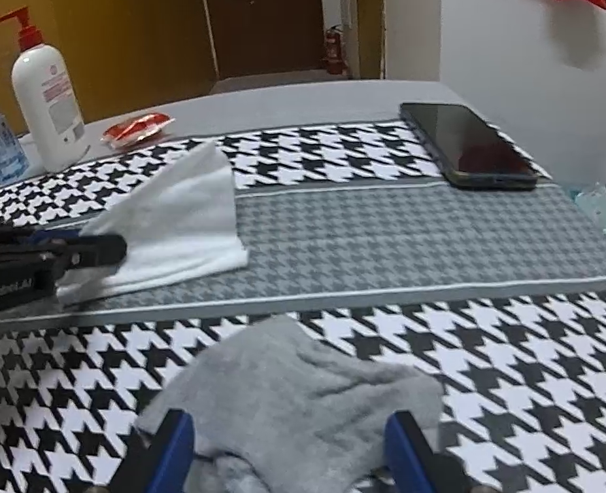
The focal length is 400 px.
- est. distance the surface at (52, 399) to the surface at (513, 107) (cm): 148
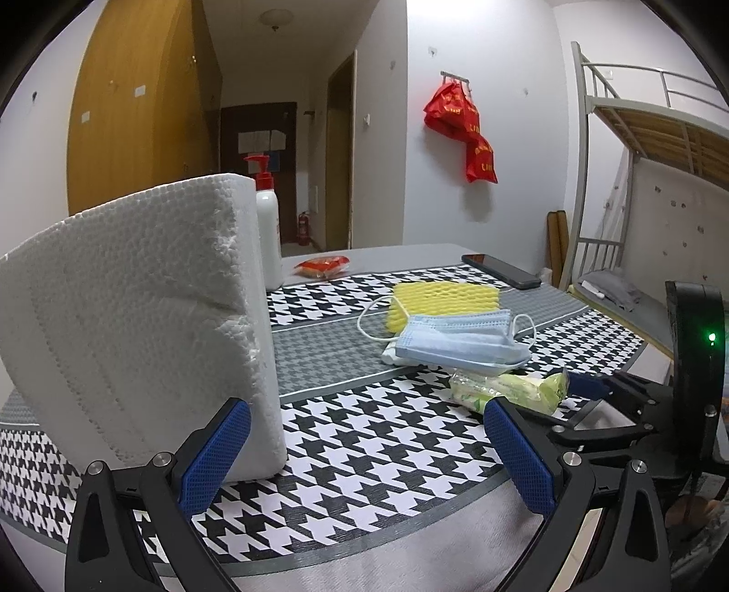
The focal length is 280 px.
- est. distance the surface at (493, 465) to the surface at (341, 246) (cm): 287
